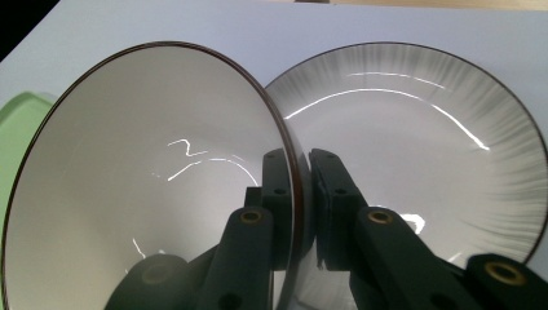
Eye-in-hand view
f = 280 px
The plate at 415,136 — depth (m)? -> Around 0.188 meters.
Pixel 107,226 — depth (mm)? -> Approximately 163 millimeters.
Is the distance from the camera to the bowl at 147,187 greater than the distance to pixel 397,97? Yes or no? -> no
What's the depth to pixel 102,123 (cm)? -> I'd estimate 14.8 centimeters.
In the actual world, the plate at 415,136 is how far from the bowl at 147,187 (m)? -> Close to 0.174 meters.
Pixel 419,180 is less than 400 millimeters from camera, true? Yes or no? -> yes
